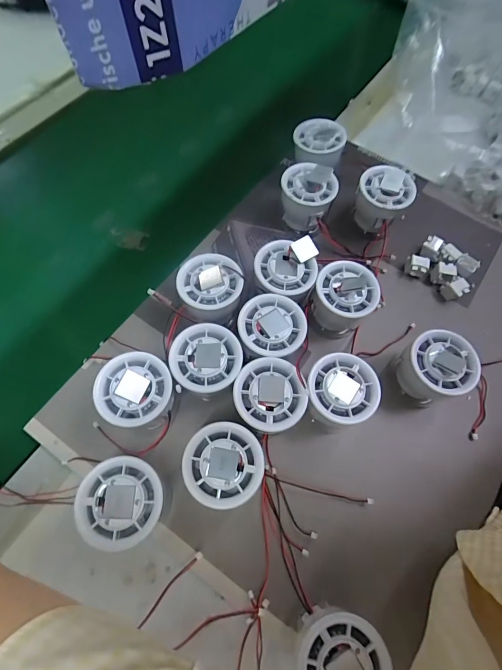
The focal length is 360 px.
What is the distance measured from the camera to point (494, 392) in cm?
34.7

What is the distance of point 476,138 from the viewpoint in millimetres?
478

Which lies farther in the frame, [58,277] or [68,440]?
[58,277]

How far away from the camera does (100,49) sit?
0.14 meters

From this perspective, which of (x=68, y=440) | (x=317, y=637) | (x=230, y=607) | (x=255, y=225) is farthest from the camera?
(x=255, y=225)

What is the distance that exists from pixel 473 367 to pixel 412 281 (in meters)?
0.12

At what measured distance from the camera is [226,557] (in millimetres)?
281

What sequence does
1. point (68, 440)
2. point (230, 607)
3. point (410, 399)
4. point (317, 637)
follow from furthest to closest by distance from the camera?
point (410, 399) → point (68, 440) → point (230, 607) → point (317, 637)

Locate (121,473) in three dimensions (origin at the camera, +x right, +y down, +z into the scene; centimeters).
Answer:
(-9.1, 9.7, 25.3)

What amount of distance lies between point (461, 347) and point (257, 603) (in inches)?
10.27

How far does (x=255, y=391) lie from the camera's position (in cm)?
28.0

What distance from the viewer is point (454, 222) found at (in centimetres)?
44.0

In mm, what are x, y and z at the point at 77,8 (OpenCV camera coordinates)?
(-62, -117, 128)

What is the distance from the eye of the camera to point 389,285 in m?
0.40

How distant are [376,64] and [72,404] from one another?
678 mm

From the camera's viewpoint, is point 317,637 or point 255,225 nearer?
point 317,637

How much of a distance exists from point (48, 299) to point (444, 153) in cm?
58.2

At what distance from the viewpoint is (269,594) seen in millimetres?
270

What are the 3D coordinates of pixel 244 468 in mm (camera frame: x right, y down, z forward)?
(-5, 97, 259)

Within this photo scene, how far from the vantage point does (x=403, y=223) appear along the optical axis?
45.4cm

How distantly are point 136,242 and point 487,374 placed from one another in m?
0.40

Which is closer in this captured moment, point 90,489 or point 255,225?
point 90,489

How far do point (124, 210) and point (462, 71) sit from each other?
509 mm
